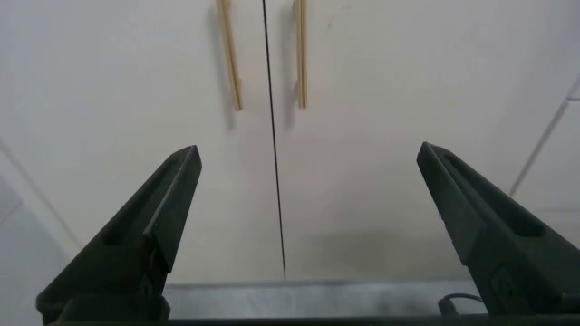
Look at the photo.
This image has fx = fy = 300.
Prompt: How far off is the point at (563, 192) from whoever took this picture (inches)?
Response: 21.0 inches or so.

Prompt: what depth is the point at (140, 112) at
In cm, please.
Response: 39.1 centimetres or so.

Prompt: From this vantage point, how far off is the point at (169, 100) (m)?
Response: I'd say 0.383 metres.

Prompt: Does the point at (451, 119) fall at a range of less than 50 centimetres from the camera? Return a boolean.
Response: True

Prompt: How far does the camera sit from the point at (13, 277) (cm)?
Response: Roughly 47.3 centimetres from the viewpoint.

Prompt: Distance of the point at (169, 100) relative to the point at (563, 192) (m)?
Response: Best guess: 0.700 metres.

